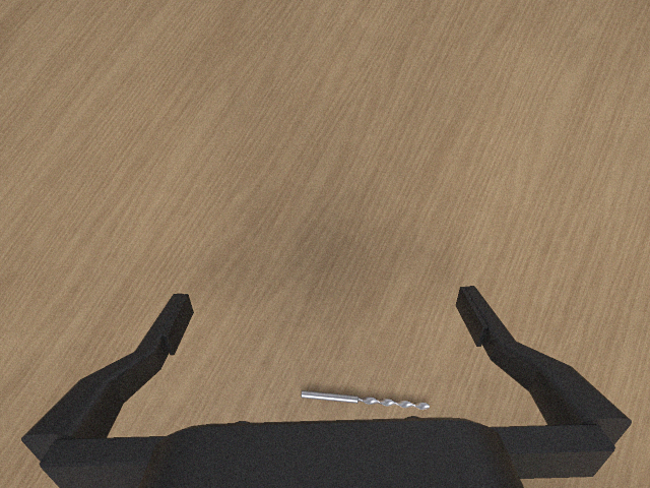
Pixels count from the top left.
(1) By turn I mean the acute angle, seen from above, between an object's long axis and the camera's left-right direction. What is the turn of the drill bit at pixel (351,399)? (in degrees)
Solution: approx. 5 deg
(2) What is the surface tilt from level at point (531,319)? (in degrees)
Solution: approx. 0 deg
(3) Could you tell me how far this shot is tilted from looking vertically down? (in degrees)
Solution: approx. 13 deg
